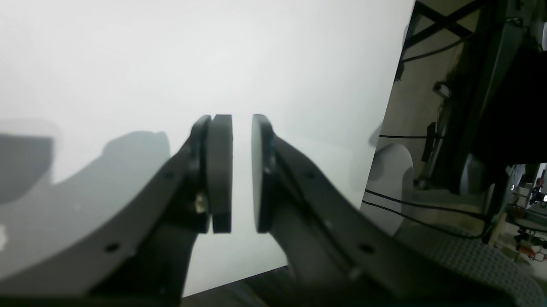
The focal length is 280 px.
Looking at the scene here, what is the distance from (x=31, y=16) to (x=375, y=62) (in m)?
0.319

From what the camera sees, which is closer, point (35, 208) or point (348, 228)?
point (348, 228)

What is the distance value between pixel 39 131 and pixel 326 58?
0.781 feet

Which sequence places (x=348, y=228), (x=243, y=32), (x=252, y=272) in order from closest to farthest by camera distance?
(x=348, y=228)
(x=243, y=32)
(x=252, y=272)

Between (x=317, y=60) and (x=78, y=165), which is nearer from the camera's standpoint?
(x=78, y=165)

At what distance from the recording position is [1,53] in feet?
0.401

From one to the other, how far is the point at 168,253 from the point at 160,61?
14.0cm

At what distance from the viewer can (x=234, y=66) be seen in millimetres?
209

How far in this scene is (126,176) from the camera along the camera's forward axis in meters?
0.176

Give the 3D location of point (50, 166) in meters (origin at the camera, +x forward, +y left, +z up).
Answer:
(0.147, 0.126, -0.007)

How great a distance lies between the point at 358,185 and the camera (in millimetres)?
389

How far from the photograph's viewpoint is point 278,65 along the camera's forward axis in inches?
9.34

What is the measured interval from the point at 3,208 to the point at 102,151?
0.184ft

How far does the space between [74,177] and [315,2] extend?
23.3 centimetres

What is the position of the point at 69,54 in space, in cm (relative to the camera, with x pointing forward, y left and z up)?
(14.0, 10.9, 5.3)

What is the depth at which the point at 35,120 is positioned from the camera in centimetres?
13.7

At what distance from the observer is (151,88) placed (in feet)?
0.566

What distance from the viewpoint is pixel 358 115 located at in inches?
13.52

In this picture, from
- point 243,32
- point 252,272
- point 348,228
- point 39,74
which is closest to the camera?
point 348,228

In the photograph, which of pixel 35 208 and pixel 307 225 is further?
pixel 35 208

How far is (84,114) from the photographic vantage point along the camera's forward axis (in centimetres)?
15.1

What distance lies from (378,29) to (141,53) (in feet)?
0.879

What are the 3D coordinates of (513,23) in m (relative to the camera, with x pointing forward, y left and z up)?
(0.379, -0.315, 0.172)
